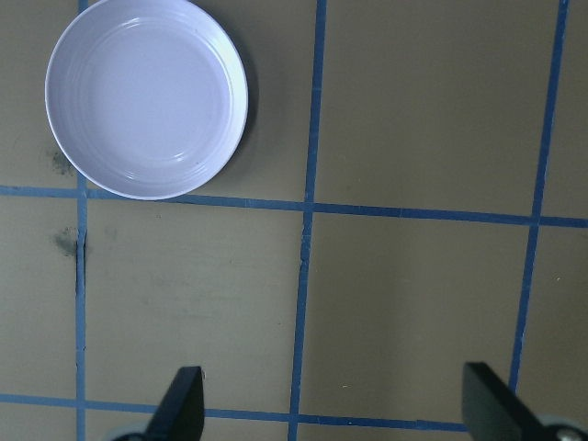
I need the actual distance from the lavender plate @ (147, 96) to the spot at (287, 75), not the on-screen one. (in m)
0.145 meters
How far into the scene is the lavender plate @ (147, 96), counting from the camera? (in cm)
43.6 centimeters
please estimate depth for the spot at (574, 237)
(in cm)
45.1 centimeters
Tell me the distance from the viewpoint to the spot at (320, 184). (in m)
0.448 meters
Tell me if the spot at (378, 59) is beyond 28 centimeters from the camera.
yes
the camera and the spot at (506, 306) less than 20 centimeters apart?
no
